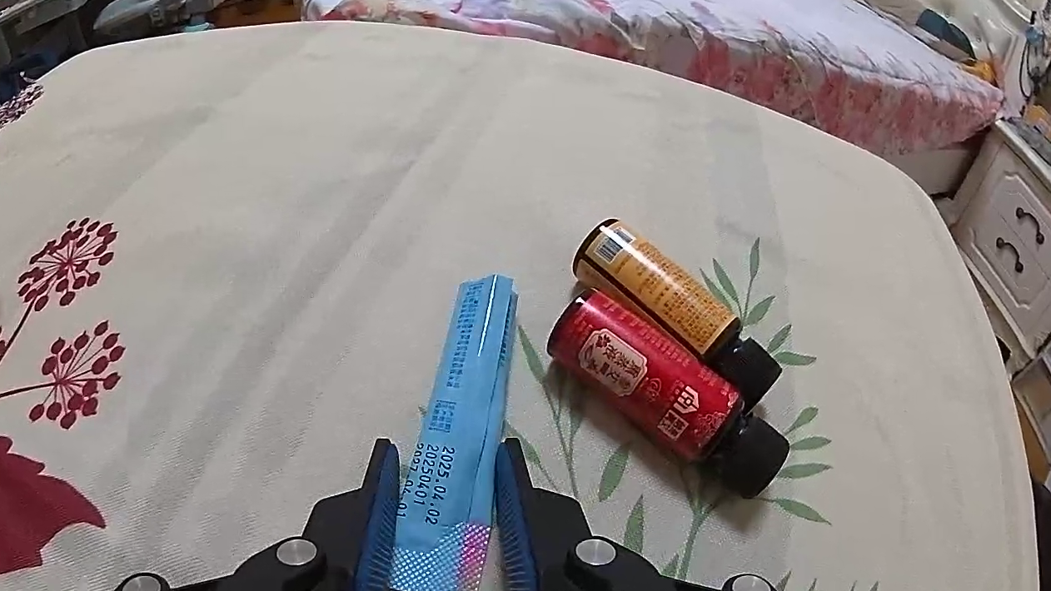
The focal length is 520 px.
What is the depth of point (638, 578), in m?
0.068
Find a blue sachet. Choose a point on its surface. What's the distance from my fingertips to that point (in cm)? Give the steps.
Where the fingertips would meet: at (453, 470), depth ≈ 12.9 cm
Blue sachet: at (460, 425), depth ≈ 12.4 cm
Ahead = object depth − fingertip depth = 12.4 − 12.9 = -0.5 cm
Right of the fingertips ≈ 0.2 cm
Down from the fingertips ≈ -1.3 cm
Straight-line distance = √(ahead² + right² + down²) = √((-0.5)² + 0.2² + (-1.3)²) = 1.4 cm
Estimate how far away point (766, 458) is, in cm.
10.7
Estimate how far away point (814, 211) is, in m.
0.195
